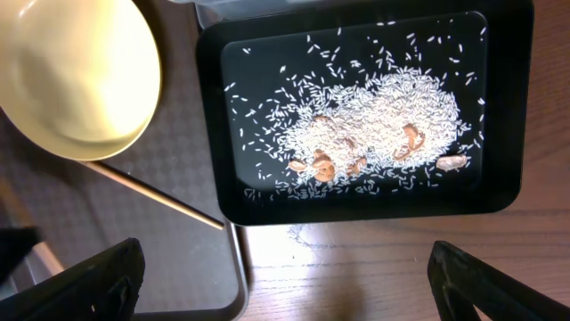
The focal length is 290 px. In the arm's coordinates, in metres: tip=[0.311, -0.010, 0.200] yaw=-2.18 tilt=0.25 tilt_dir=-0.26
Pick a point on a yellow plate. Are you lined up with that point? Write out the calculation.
Yellow plate: at (77, 80)
Where the gripper would land: (301, 155)
Error right in the picture ≈ -0.240 m
Error up in the picture ≈ 0.075 m
Picture right, in the arm's axes = (cos(yaw), sin(yaw)) = (cos(-2.18), sin(-2.18)) = (-0.572, -0.820)
Picture up, in the arm's axes = (-sin(yaw), cos(yaw)) = (0.820, -0.572)
Move = error right * picture right + error up * picture up = -0.240 * (-0.572, -0.820) + 0.075 * (0.820, -0.572) = (0.199, 0.154) m
Target = tip + move = (0.311, -0.010) + (0.199, 0.154) = (0.510, 0.144) m
Length of the move = sqrt(0.199^2 + 0.154^2) = 0.252 m
Lined up (within 0.02 m)? 0.252 >= 0.02, so no
